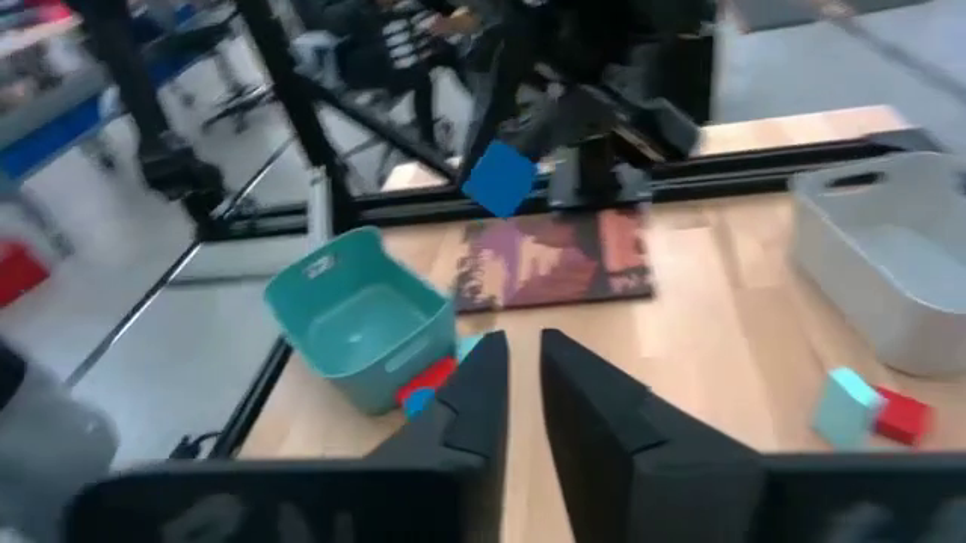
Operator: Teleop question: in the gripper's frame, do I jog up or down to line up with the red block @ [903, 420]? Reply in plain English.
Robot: In the end effector's frame, the vertical direction toward the red block @ [903, 420] is down.
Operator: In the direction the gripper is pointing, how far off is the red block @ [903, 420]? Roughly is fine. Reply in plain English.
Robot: Along the tool axis, the red block @ [903, 420] sits beyond the tool tip by 0.19 m.
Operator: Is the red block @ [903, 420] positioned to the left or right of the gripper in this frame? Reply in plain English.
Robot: To bring the tool in line with the red block @ [903, 420], nudge it right.
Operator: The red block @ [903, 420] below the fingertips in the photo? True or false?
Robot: True.
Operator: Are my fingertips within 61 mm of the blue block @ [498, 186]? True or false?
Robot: false
